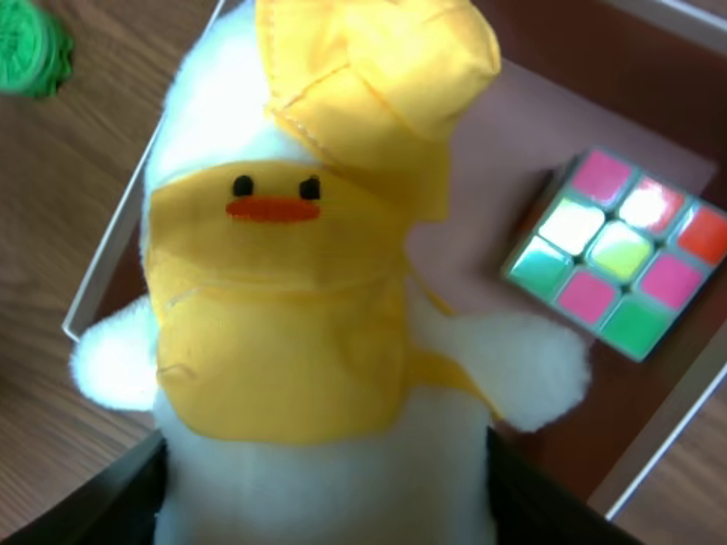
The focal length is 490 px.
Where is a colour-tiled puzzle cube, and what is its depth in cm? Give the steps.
Pixel: (623, 249)
Endpoints: (575, 320), (663, 184)
Apparent size = sqrt((663 - 575)**2 + (320 - 184)**2) = 162 px
Real size ~ 5.5 cm
Distance from the camera = focal length * real size / apparent size = 490 * 5.5 / 162 = 16.6 cm
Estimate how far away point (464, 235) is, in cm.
24.1
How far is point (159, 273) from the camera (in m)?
0.085
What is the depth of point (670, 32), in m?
0.145
